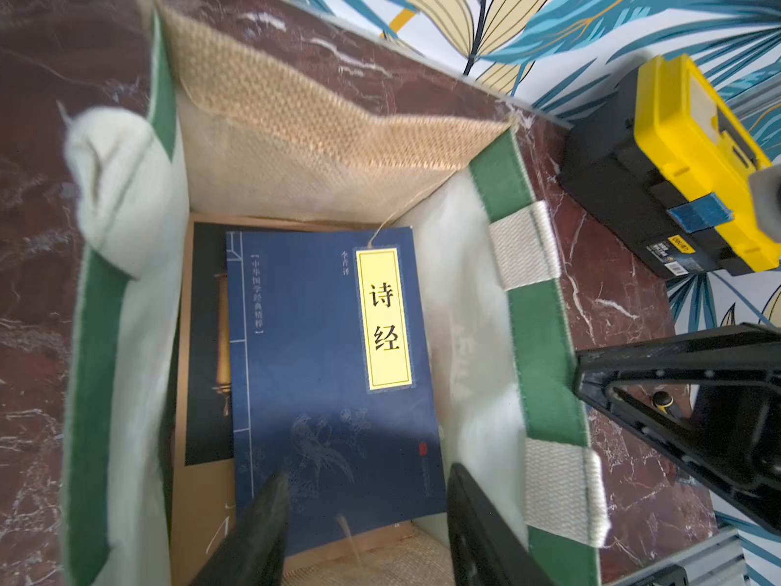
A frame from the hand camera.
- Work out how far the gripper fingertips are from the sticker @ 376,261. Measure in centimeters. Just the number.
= 15.9
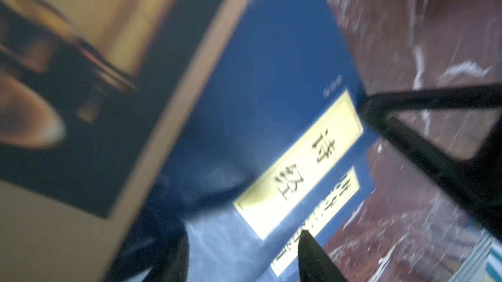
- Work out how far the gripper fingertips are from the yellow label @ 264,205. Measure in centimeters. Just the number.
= 2.2
